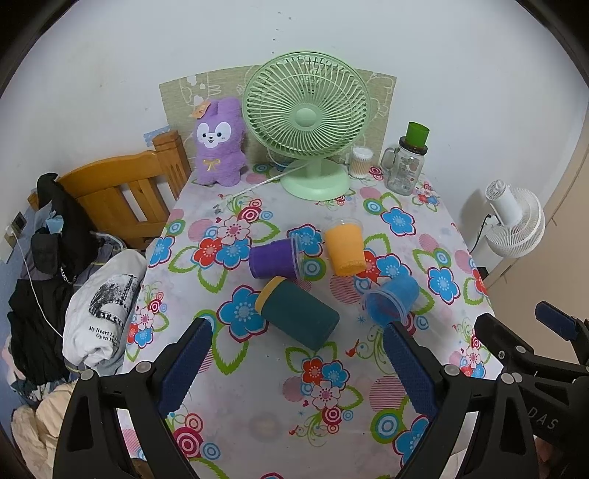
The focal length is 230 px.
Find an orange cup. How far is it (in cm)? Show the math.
Pixel: (342, 237)
Opposite edges: (327, 249), (363, 245)
Span in the image = sqrt((363 - 327)^2 + (249 - 245)^2) = 36 px
Real span ≈ 6.1 cm
Depth = focal length * real span / span in the image = 230 * 6.1 / 36 = 39.0 cm
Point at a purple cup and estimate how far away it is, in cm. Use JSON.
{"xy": [281, 257], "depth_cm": 33.5}
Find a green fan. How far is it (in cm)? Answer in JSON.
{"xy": [305, 108], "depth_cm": 29.9}
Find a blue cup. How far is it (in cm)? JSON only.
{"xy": [401, 292], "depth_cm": 29.9}
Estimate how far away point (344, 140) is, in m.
0.363
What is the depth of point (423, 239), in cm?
44.1
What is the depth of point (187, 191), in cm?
53.5
